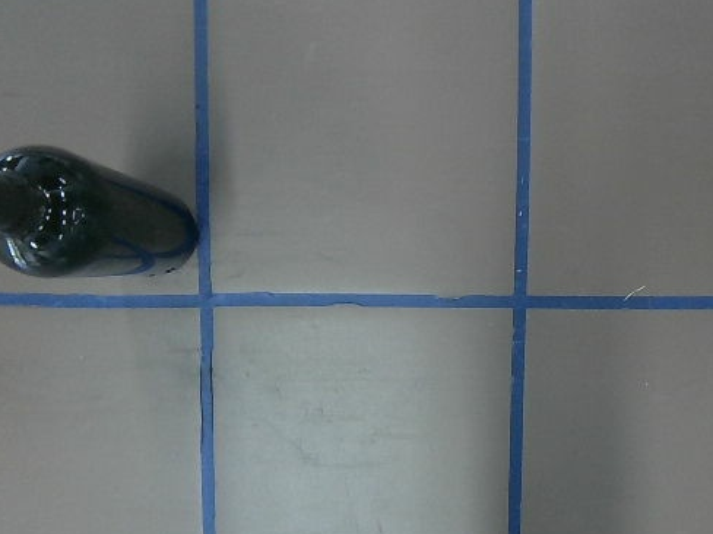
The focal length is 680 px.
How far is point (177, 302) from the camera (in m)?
0.519
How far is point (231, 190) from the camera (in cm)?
51.1
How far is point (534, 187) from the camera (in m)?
0.507
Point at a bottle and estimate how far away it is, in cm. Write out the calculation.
Pixel: (50, 212)
Edge pixels: (73, 155), (73, 275)
Apparent size = 275 − 155 = 120 px
Real size ≈ 6.4 cm
Depth = focal length × real size ÷ apparent size = 680 × 6.4 ÷ 120 = 36.3 cm
